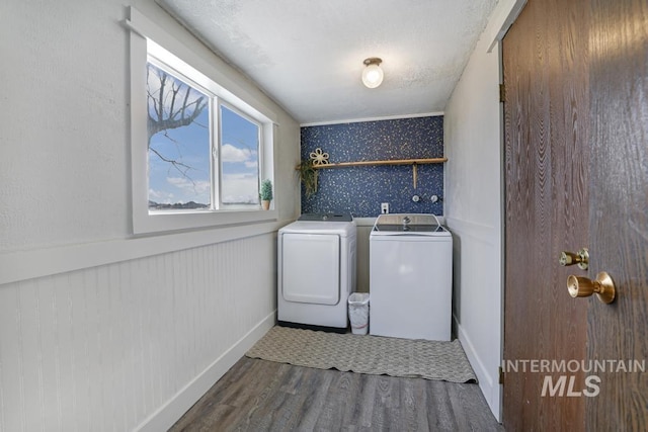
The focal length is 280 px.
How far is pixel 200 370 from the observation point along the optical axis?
1688mm

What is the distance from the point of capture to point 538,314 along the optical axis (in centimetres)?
107

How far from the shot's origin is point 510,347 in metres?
1.33

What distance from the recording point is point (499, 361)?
1444 mm

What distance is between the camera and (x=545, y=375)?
1019 millimetres

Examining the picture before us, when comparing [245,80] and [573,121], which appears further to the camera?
[245,80]

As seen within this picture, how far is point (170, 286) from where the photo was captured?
4.86ft

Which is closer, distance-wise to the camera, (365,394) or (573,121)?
(573,121)

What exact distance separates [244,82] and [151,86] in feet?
2.66

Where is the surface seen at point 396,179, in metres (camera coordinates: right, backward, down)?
(0.85, -3.27, -0.43)

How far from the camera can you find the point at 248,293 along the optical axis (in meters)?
2.26

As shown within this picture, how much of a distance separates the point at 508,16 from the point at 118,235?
6.54ft

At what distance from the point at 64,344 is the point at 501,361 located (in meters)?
1.91

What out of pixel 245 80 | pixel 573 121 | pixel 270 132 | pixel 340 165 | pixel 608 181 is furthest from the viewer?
pixel 340 165

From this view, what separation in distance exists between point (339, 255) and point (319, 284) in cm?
33

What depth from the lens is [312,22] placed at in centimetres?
155

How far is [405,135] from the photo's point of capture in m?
3.22

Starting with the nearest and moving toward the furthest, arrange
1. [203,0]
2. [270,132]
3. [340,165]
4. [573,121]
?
[573,121]
[203,0]
[270,132]
[340,165]

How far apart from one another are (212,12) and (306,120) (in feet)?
6.28

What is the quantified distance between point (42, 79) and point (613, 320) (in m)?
1.70

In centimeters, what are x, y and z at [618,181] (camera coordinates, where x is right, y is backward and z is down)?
(56, -52, -6)

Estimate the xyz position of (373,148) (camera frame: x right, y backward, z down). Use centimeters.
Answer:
(58, -330, -80)
